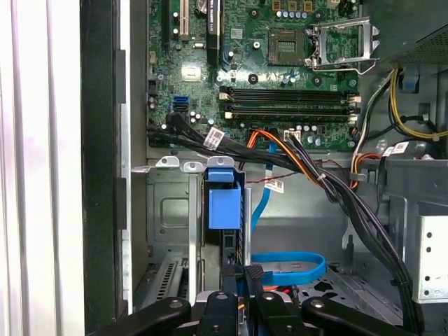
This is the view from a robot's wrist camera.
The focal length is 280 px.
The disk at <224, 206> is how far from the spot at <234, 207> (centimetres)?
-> 0.7 cm
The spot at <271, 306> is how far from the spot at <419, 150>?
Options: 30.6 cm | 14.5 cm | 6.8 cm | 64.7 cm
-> 30.6 cm
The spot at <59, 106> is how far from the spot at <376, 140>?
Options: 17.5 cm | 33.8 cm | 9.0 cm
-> 33.8 cm
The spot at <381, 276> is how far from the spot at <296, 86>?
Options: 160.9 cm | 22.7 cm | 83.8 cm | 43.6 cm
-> 22.7 cm
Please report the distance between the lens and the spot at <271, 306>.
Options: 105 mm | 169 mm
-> 105 mm
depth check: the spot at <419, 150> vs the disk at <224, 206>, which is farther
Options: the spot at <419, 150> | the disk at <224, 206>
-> the spot at <419, 150>
